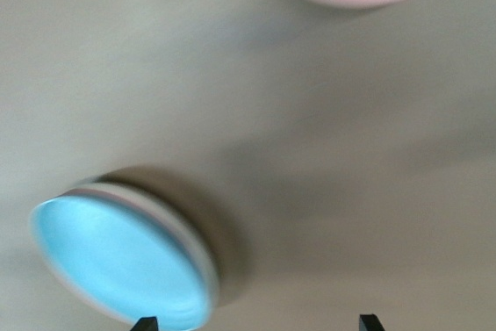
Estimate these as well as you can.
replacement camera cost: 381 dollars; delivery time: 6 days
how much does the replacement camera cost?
381 dollars
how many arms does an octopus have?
an octopus has eight arms.
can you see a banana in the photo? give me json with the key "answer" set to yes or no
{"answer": "no"}
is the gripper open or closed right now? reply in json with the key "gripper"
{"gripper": "open"}
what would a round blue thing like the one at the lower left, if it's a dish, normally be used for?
a dish like that is normally used for holding or serving food.
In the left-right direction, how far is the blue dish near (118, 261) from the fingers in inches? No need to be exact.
left: 7
